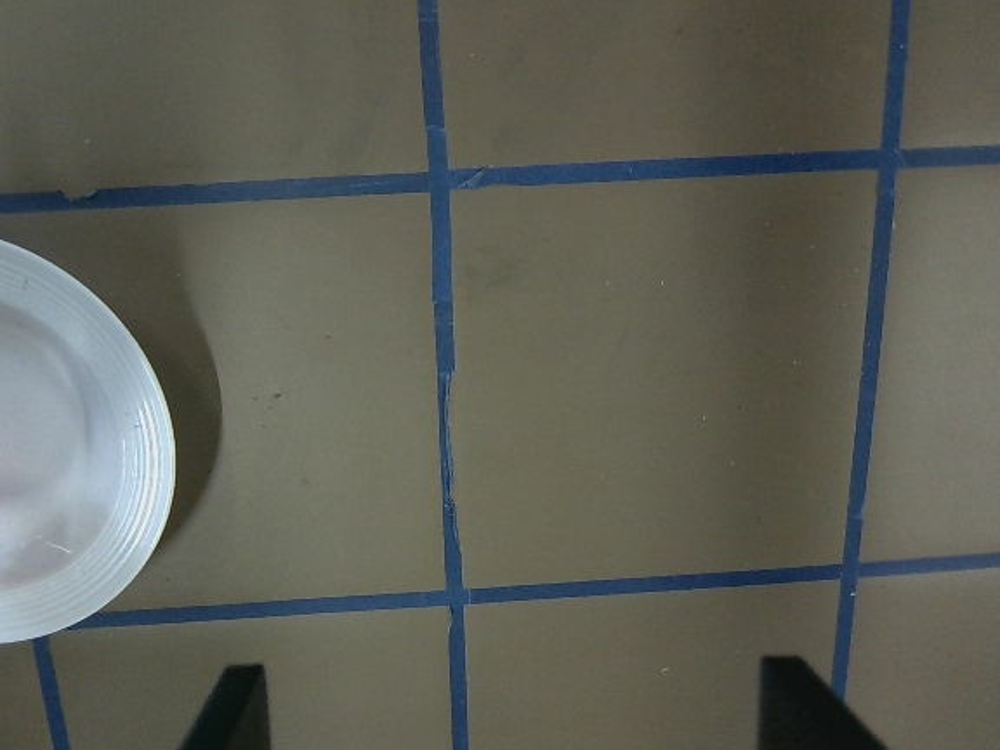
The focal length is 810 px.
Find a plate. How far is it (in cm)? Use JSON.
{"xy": [14, 368], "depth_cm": 42.2}
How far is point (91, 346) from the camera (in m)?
0.401
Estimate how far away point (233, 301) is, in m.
0.428
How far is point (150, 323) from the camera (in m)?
0.429
